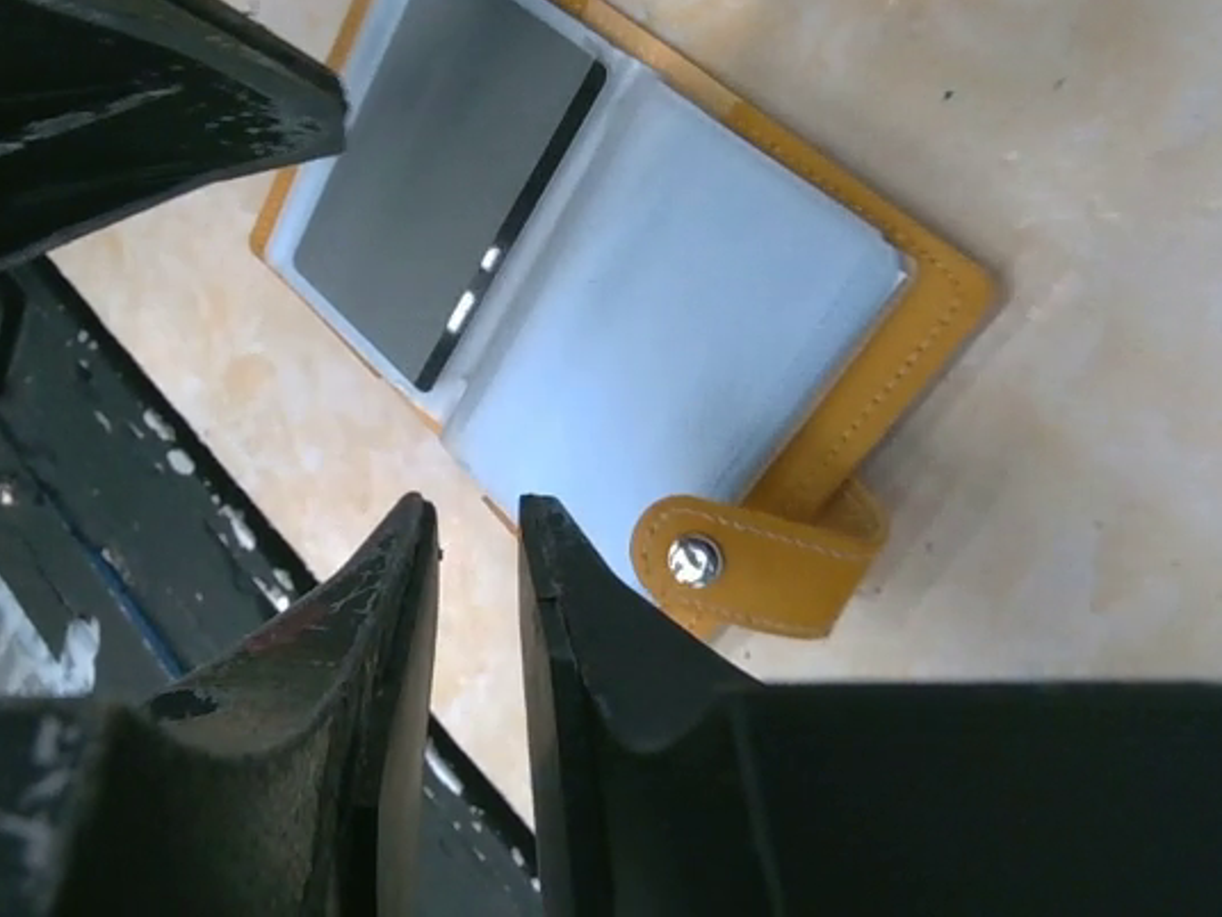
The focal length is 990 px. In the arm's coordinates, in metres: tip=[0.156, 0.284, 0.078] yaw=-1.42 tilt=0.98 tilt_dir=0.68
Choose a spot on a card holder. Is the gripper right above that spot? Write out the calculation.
Card holder: at (689, 409)
Going straight down, the gripper lands at: (653, 467)
Error right in the image ≈ 0.008 m
Error up in the image ≈ 0.012 m
Image right, in the arm's axes = (cos(yaw), sin(yaw)) = (cos(-1.42), sin(-1.42)) = (0.150, -0.989)
Image up, in the arm's axes = (-sin(yaw), cos(yaw)) = (0.989, 0.150)
Move = error right · image right + error up · image up = 0.008 · (0.150, -0.989) + 0.012 · (0.989, 0.150) = (0.013, -0.006) m
Target = tip + move = (0.156, 0.284) + (0.013, -0.006) = (0.169, 0.278) m
Length of the move = √(0.013² + (-0.006)²) = 0.014 m
Lined up (within 0.02 m)? 0.014 < 0.02, so yes
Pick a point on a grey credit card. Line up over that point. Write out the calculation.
Grey credit card: at (482, 90)
Going straight down, the gripper lands at: (653, 467)
Error right in the image ≈ -0.043 m
Error up in the image ≈ 0.078 m
Image right, in the arm's axes = (cos(yaw), sin(yaw)) = (cos(-1.42), sin(-1.42)) = (0.150, -0.989)
Image up, in the arm's axes = (-sin(yaw), cos(yaw)) = (0.989, 0.150)
Move = error right · image right + error up · image up = -0.043 · (0.150, -0.989) + 0.078 · (0.989, 0.150) = (0.071, 0.054) m
Target = tip + move = (0.156, 0.284) + (0.071, 0.054) = (0.227, 0.338) m
Length of the move = √(0.071² + 0.054²) = 0.089 m
Lined up already (within 0.02 m)? 0.089 ≥ 0.02, so no
